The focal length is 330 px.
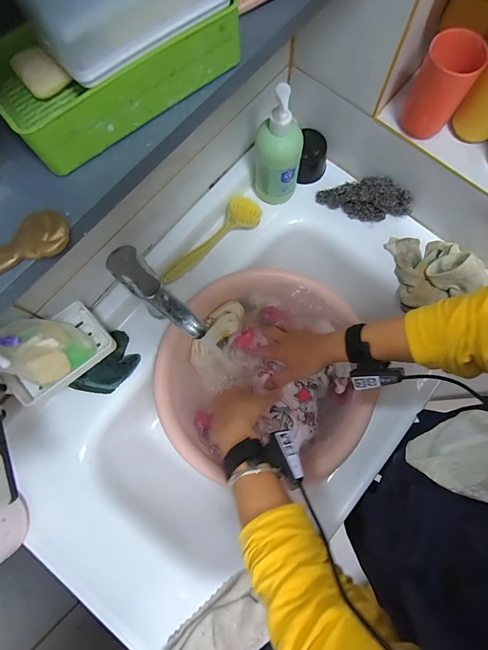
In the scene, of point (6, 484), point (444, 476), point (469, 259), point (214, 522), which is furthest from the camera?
point (214, 522)

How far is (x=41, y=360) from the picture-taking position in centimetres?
39.9

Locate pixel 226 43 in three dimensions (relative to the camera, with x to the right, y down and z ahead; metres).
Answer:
(-0.012, -0.210, 0.264)

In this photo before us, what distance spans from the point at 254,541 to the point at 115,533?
0.990 ft

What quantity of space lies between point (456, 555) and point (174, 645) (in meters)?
0.423

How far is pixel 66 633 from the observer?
19.48 inches

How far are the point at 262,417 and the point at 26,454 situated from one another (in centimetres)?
36.1

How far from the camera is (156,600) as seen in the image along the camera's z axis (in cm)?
45.0

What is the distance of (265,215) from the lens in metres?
0.599

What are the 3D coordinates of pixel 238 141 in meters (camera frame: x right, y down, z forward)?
(-0.007, -0.295, 0.559)

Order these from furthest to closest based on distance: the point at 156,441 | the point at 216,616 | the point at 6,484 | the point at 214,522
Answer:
the point at 156,441
the point at 214,522
the point at 216,616
the point at 6,484

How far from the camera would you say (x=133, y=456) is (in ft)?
1.833

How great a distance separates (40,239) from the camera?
0.246 meters

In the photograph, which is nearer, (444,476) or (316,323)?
(444,476)

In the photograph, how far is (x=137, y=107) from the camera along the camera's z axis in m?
0.260

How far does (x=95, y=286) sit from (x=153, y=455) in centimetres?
30.5

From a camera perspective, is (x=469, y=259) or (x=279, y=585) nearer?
(x=279, y=585)

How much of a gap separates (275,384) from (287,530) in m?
0.240

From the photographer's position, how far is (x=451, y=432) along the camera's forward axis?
24.8 cm

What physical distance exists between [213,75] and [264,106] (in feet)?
1.056

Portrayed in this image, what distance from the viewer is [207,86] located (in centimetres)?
28.0

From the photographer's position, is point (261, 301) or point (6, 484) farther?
point (261, 301)

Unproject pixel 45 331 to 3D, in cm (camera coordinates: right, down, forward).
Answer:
(-23.6, 1.0, 40.6)
